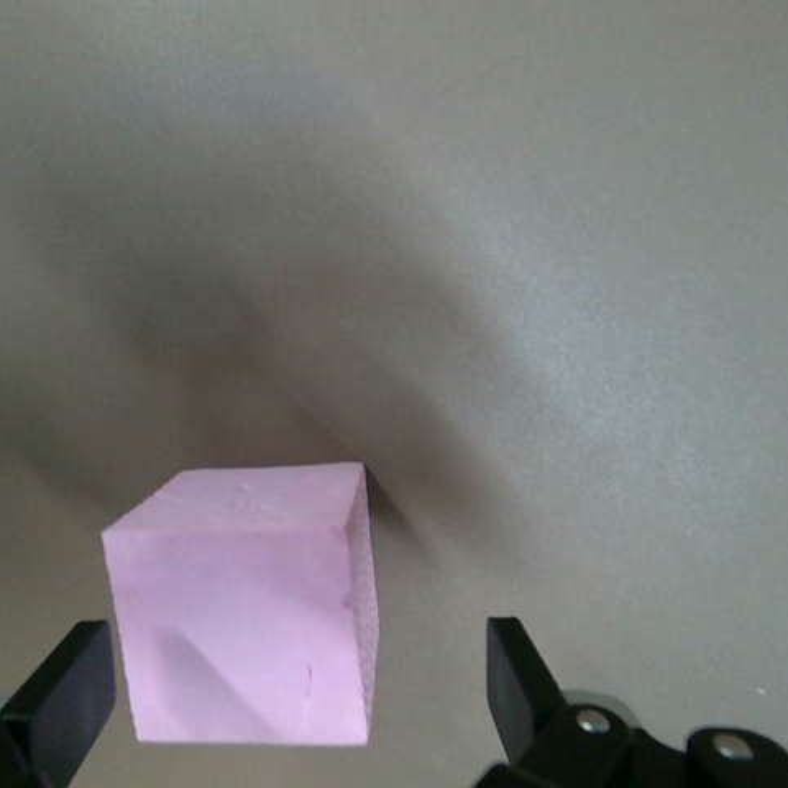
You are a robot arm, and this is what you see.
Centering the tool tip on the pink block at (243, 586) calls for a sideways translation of 0.6 in left.
